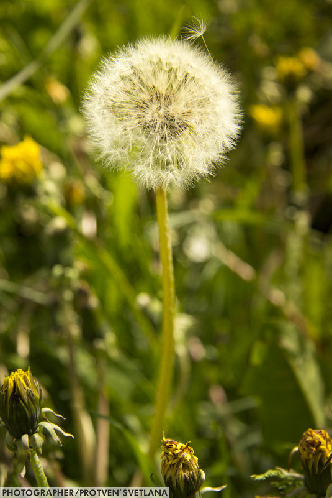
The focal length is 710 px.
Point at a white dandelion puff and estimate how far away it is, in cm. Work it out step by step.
Pixel: (162, 113)
Opposite edges: (92, 79), (233, 145)
Size in the image = √((233 − 92)² + (145 − 79)²) = 156 px
Physical size ≈ 4.9 cm
Distance = focal length × physical size ÷ size in the image = 710 × 4.9 ÷ 156 = 22.3 cm
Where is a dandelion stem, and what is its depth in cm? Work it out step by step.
Pixel: (166, 322)
Opposite edges: (152, 455), (164, 190)
Size in the image = √((164 − 152)² + (455 − 190)²) = 265 px
Physical size ≈ 8.2 cm
Distance = focal length × physical size ÷ size in the image = 710 × 8.2 ÷ 265 = 22.0 cm
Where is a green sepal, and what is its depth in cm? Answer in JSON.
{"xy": [53, 430], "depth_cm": 19.5}
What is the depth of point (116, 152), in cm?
22.1
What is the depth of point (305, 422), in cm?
31.5
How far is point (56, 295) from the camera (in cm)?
31.5
